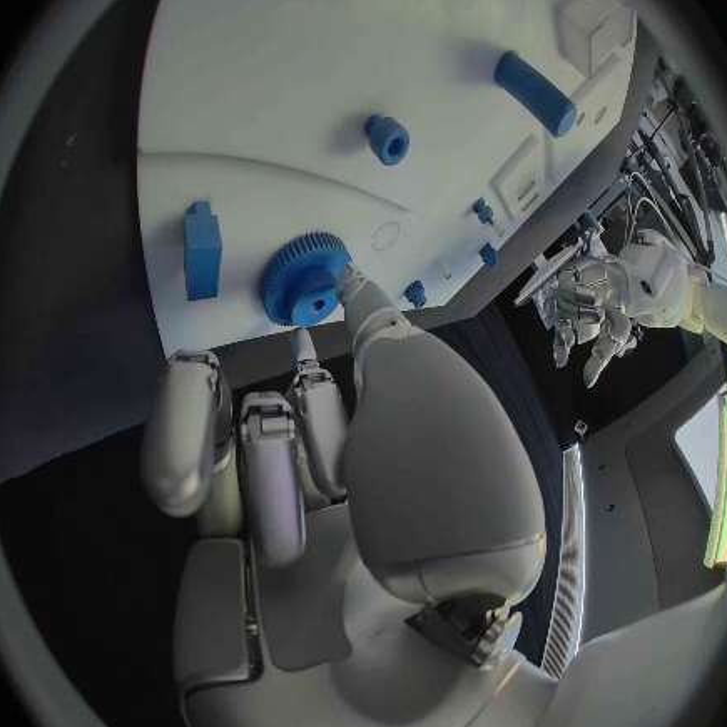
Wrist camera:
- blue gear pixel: <303, 284>
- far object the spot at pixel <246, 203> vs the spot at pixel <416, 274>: the spot at pixel <416, 274>
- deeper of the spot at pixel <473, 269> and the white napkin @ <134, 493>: not in view
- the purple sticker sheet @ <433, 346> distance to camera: no purple sticker sheet in this image
